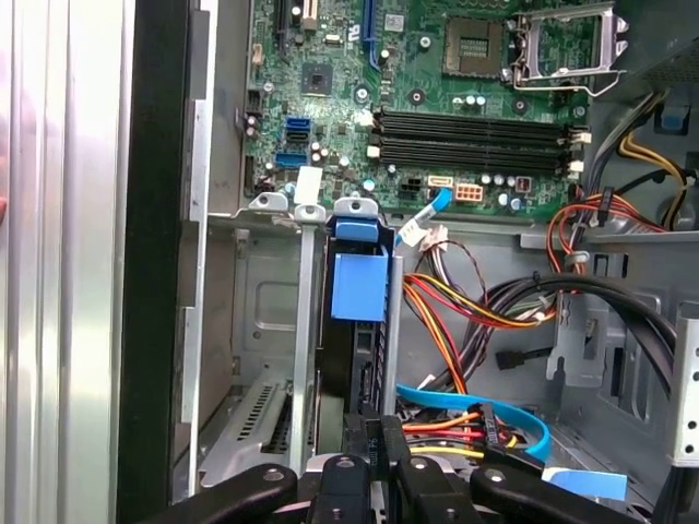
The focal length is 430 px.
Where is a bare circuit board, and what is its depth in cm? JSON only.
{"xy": [389, 95], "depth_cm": 30.6}
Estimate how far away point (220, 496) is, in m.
0.09
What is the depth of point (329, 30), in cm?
30.3
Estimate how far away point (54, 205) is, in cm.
32.3
